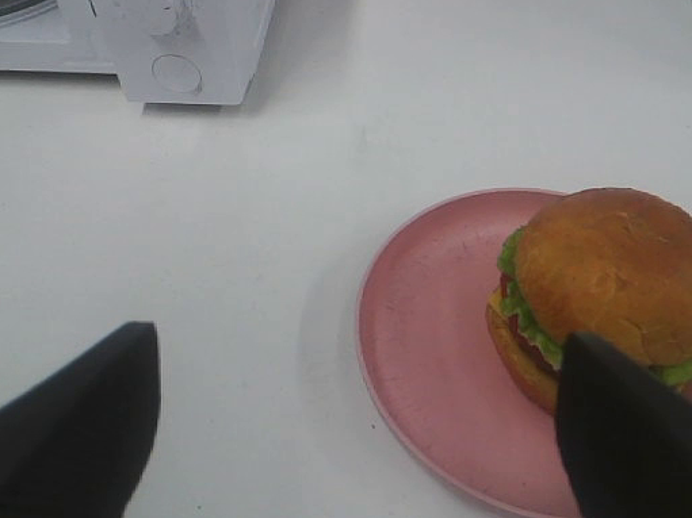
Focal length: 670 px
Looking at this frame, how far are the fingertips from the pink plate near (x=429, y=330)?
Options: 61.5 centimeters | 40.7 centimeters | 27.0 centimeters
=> 27.0 centimeters
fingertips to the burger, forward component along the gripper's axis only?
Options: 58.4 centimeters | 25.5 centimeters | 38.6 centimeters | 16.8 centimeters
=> 16.8 centimeters
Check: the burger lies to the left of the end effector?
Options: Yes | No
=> No
